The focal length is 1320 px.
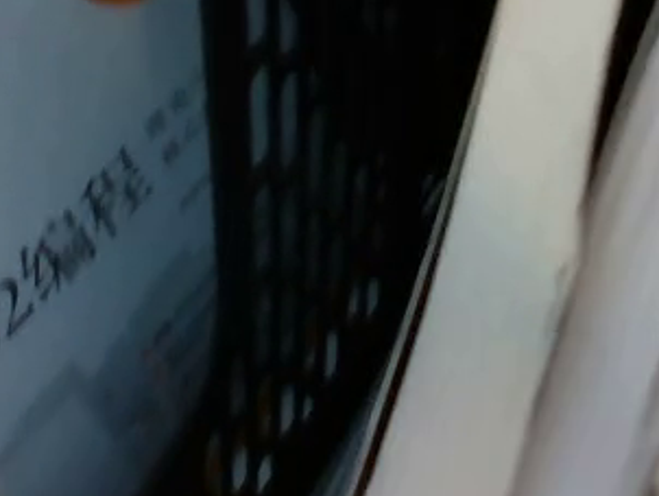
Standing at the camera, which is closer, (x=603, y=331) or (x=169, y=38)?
(x=603, y=331)

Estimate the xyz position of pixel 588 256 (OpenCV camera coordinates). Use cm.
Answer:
(3.5, 0.1, 17.8)

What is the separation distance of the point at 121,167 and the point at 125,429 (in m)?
0.091

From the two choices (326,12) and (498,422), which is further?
(326,12)

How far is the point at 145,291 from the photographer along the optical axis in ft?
1.231

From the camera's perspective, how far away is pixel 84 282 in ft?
1.157

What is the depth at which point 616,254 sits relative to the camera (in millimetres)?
178

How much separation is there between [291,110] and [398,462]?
0.520ft

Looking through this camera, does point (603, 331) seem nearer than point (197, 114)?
Yes

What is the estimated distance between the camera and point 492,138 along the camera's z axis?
0.575 feet

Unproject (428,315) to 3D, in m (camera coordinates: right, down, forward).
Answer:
(0.013, 0.009, 0.175)

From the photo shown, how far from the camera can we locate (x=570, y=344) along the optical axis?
0.182 meters

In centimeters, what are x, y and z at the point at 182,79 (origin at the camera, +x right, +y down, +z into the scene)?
(-3.9, -4.5, 34.9)

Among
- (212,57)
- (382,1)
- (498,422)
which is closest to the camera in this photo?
(498,422)

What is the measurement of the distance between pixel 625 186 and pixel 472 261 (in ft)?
0.074

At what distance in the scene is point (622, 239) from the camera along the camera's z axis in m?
0.177

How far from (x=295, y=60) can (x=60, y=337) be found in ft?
0.341

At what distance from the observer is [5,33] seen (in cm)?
29.7

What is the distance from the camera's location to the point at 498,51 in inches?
6.95

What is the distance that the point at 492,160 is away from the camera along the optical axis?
6.89 inches

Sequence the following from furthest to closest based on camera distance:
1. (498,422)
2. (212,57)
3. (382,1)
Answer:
1. (382,1)
2. (212,57)
3. (498,422)

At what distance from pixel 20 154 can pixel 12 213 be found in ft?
0.052

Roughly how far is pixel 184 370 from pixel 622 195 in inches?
9.87
